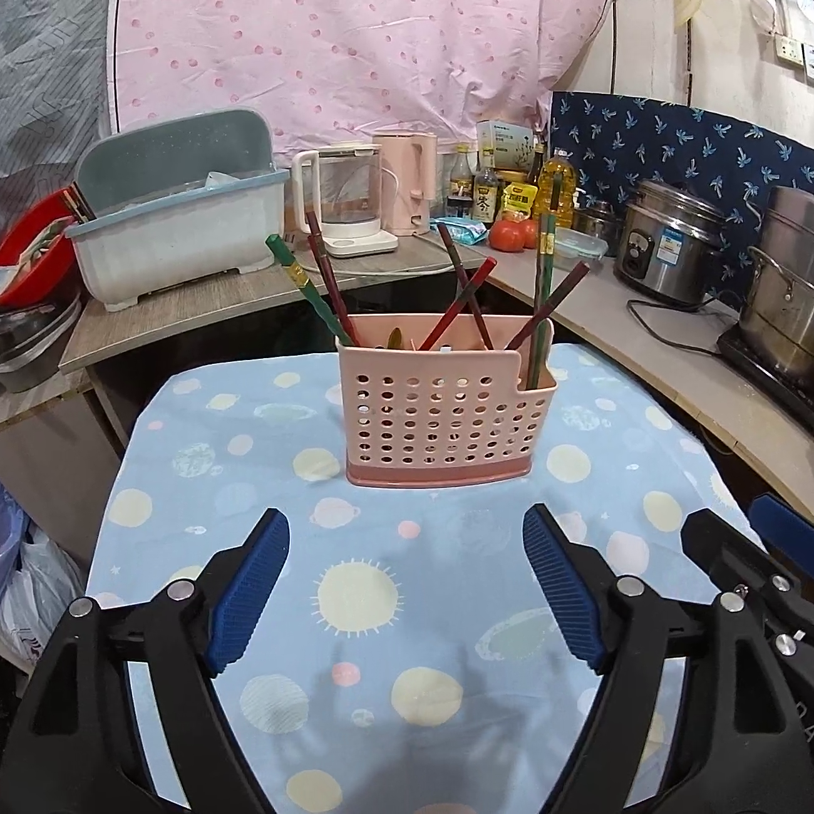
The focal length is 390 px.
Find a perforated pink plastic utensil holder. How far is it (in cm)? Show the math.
Pixel: (435, 416)
Edge pixels: (342, 401), (551, 400)
Size in pixels = sqrt((551 - 342)^2 + (401 - 400)^2) = 209 px
Real size: about 18.0 cm
Distance from the camera = focal length * real size / size in pixels = 390 * 18.0 / 209 = 33.6 cm
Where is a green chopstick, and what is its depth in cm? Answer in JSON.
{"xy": [275, 244], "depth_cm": 19.0}
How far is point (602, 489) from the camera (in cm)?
35.8
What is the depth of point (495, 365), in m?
0.286
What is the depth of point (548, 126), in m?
1.017
